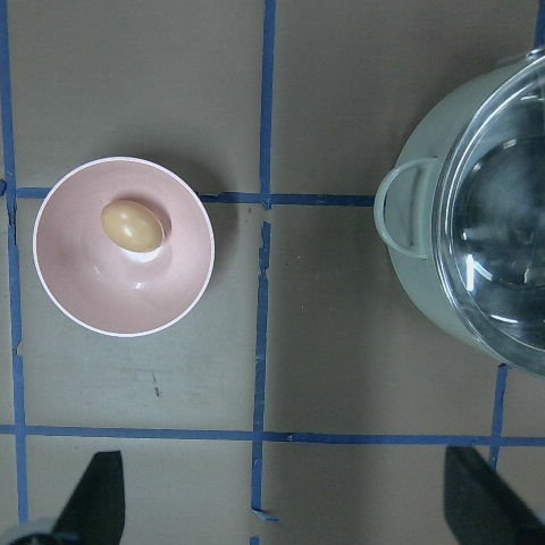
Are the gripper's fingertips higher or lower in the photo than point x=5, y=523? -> higher
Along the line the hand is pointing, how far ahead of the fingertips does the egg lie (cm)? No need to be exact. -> approximately 31 centimetres
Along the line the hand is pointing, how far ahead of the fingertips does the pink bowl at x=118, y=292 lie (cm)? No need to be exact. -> approximately 33 centimetres
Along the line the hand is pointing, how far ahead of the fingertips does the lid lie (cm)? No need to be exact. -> approximately 29 centimetres
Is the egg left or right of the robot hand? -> left
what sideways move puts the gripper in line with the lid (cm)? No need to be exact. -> right: 22 centimetres
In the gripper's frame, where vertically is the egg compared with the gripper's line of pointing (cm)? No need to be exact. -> up: 7 centimetres
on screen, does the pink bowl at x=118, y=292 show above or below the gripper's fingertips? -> above
